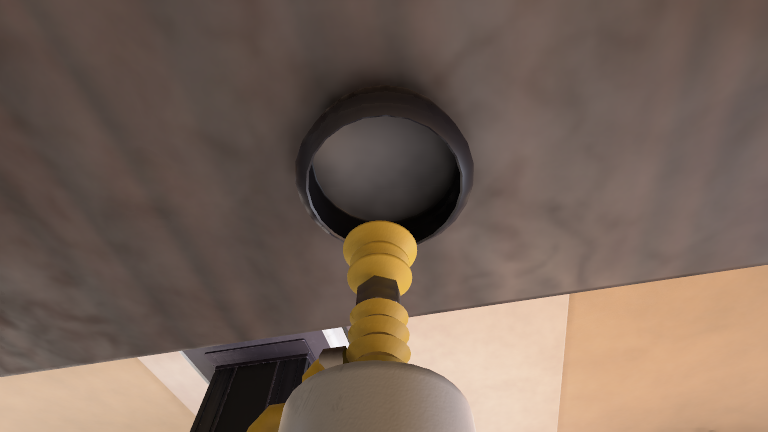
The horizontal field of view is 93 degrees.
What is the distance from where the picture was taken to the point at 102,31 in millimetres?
144

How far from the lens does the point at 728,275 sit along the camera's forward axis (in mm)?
1259

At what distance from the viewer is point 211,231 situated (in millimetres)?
200

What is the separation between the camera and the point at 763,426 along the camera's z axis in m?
1.85

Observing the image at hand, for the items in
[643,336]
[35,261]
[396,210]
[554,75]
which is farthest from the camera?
[643,336]

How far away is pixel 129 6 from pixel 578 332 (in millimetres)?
1637

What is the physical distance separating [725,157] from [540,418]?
6.481 feet

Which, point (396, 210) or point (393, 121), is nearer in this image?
point (393, 121)

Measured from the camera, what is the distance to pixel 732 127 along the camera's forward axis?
0.545 feet

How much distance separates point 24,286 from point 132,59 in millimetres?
174

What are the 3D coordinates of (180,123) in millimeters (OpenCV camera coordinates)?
(-91, -41, 165)

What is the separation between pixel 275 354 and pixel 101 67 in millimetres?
1070

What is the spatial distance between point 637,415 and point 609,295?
0.94 m

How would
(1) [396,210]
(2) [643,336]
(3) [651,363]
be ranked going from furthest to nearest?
(3) [651,363] > (2) [643,336] > (1) [396,210]

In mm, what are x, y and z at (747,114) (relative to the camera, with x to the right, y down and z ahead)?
(160, -45, 163)

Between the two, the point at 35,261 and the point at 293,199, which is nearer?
the point at 293,199

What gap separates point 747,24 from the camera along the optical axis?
0.467 feet

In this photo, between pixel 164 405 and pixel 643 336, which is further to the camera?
pixel 164 405

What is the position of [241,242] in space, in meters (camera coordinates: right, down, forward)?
(-0.079, 0.015, 0.204)

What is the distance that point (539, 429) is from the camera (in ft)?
6.01

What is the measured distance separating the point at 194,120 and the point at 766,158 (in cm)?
26.7

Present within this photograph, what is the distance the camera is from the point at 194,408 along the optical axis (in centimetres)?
172.2

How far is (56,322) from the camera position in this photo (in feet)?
0.80
